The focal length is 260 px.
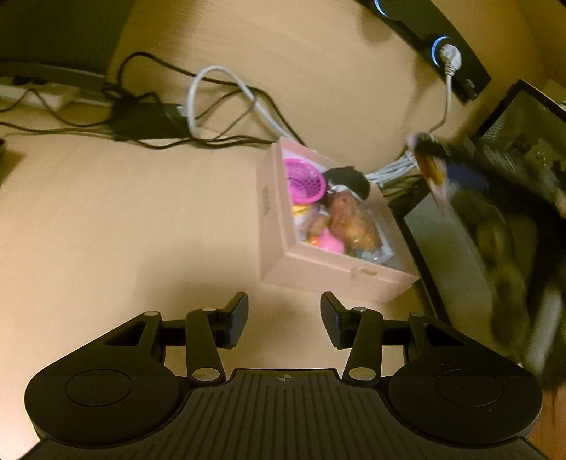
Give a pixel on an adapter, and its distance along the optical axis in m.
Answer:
(149, 120), 0.284 m

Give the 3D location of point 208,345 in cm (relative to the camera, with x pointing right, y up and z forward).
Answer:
(-2.3, -3.5, 7.3)

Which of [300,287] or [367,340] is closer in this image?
[367,340]

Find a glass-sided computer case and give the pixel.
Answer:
[495,219]

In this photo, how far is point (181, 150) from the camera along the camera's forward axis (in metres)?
0.326

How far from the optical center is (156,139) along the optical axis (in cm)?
31.2

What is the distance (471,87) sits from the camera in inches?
13.33

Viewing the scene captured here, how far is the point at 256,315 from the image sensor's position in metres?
0.236

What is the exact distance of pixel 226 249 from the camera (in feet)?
0.872

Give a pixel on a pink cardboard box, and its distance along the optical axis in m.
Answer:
[329, 271], 0.259 m

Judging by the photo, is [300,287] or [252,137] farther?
[252,137]

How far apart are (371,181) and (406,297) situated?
205 mm

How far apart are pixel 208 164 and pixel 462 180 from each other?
0.973 ft

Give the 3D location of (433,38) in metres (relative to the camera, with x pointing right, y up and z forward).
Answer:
(0.230, 0.297, 0.275)

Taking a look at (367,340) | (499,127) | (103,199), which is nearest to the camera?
(367,340)

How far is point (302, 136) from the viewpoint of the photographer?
42.2 centimetres

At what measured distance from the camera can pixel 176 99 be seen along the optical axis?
1.114 feet

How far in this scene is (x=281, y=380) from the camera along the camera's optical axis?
0.059 m

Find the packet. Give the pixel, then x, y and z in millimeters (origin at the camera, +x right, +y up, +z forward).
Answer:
[430,166], at (119, 53, 187)

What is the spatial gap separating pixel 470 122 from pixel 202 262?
55.6cm

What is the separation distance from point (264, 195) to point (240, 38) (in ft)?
0.742

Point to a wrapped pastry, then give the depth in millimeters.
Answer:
[352,221], 298 millimeters
